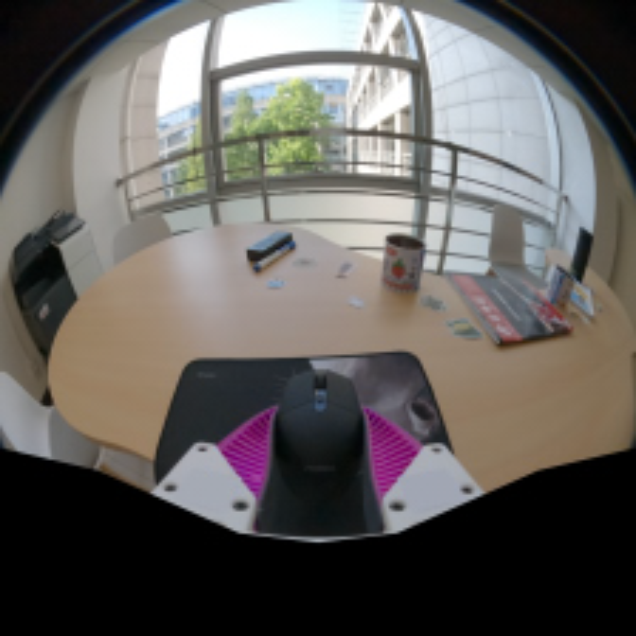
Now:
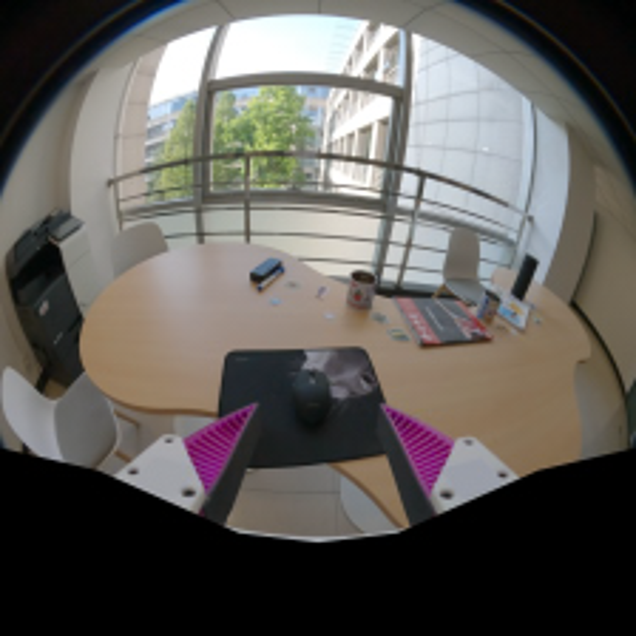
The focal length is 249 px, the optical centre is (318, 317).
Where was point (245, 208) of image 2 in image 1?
[263, 195]
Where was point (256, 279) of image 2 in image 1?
[255, 258]
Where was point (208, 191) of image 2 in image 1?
[222, 181]
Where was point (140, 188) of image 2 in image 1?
[150, 185]
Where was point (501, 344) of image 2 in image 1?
[580, 338]
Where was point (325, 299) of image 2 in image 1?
[350, 278]
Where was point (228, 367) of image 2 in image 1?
[182, 386]
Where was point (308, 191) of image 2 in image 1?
[331, 173]
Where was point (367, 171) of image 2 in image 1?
[395, 148]
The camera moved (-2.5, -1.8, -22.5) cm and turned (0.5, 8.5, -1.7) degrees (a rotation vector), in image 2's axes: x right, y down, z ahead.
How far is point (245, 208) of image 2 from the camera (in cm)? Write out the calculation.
Same point in image 1: (263, 195)
Lens distortion: too large to triangulate
Estimated depth ≈ 165.8 cm
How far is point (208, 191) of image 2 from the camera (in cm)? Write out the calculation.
Same point in image 1: (222, 181)
Lens distortion: too large to triangulate
Estimated depth ≈ 165.7 cm
